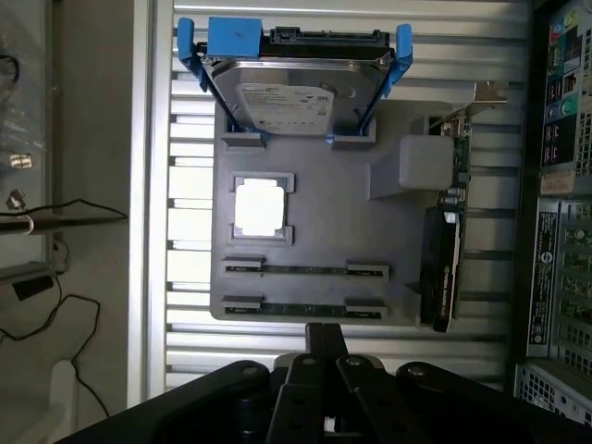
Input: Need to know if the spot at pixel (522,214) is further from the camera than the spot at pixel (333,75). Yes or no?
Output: Yes.
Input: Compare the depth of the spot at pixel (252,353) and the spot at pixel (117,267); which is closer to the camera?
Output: Of the spot at pixel (117,267) and the spot at pixel (252,353), the one nearer the lens is the spot at pixel (252,353).
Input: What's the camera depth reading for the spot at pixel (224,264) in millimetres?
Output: From the viewpoint of this photo, the spot at pixel (224,264) is 314 mm away.
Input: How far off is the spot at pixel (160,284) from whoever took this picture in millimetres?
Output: Looking through the camera, the spot at pixel (160,284) is about 346 mm away.
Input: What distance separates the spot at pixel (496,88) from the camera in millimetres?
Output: The distance between the camera and the spot at pixel (496,88) comes out to 209 mm.
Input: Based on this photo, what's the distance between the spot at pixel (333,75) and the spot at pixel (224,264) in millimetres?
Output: Between the spot at pixel (333,75) and the spot at pixel (224,264), the distance is 184 mm.
